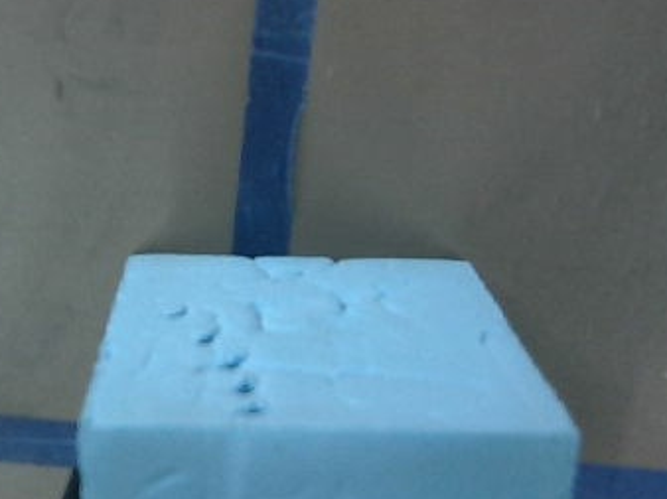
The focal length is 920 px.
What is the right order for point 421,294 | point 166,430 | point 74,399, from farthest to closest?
point 74,399
point 421,294
point 166,430

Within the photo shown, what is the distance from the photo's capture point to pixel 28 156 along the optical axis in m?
0.15

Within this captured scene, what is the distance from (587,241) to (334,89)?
53 millimetres

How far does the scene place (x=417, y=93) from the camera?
0.16 metres

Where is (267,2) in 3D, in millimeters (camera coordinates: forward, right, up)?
(148, -11, 40)

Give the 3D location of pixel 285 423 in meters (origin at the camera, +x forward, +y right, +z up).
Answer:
(0.109, -0.006, -0.020)

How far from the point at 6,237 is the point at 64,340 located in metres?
0.02

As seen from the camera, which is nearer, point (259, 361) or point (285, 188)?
point (259, 361)

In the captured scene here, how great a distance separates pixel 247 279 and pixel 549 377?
0.06 meters

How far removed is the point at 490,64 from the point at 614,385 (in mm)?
66

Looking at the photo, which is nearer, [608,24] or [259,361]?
[259,361]

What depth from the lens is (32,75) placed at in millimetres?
148

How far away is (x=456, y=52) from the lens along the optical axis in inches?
6.06

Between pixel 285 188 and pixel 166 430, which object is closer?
pixel 166 430

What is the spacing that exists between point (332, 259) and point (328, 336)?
36 millimetres

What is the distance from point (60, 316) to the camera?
0.16 m

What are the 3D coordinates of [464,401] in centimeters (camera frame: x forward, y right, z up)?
(11.6, 1.6, -1.8)

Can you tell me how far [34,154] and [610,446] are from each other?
0.12 m

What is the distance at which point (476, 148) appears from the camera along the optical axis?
160 millimetres

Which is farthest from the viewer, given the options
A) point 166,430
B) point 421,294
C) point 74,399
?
point 74,399

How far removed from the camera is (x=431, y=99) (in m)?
0.16

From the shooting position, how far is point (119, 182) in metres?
0.16

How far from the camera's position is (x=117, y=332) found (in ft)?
0.42
